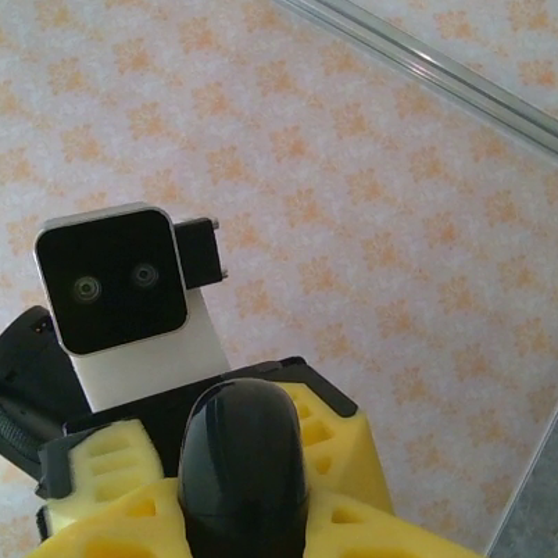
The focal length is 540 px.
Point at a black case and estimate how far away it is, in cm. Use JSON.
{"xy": [242, 468], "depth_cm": 7.9}
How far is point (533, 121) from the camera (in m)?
0.75
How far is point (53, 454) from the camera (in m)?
0.15
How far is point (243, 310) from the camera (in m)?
0.74
